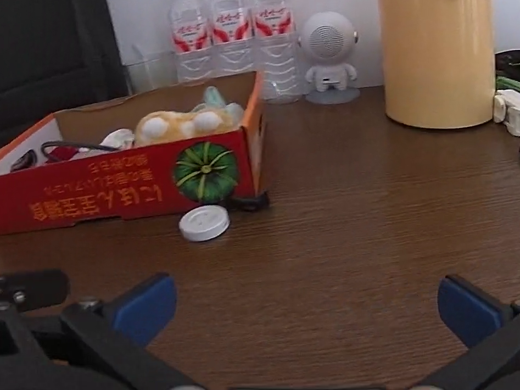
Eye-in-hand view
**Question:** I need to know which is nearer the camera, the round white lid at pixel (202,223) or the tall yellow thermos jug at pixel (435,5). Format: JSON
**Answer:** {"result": "round white lid"}

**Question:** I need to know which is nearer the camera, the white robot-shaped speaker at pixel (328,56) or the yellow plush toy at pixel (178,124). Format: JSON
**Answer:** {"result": "yellow plush toy"}

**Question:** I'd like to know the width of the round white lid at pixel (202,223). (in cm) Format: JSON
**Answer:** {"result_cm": 4.2}

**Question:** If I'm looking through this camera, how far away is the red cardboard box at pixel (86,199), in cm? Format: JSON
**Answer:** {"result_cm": 34.1}

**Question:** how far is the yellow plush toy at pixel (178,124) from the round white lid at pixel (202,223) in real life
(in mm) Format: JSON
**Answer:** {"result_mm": 102}

